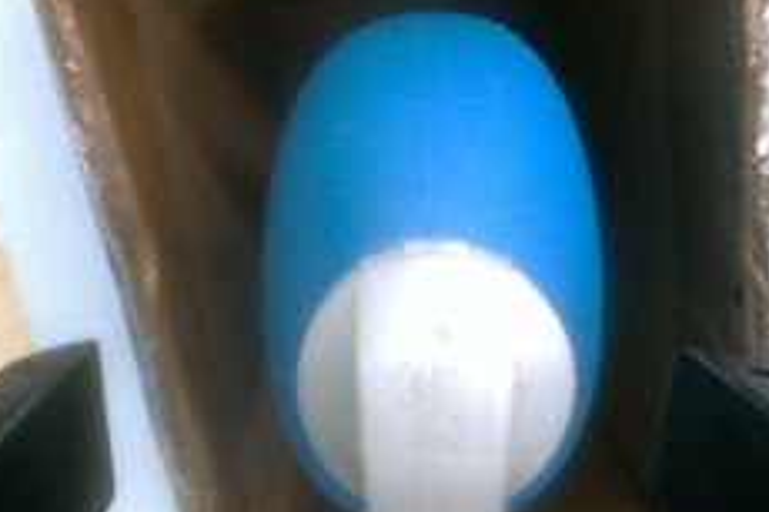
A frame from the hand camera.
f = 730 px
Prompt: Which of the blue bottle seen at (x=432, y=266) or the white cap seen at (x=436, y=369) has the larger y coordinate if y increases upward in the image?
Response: the blue bottle

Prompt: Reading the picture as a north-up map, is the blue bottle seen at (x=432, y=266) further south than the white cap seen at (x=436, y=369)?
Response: no

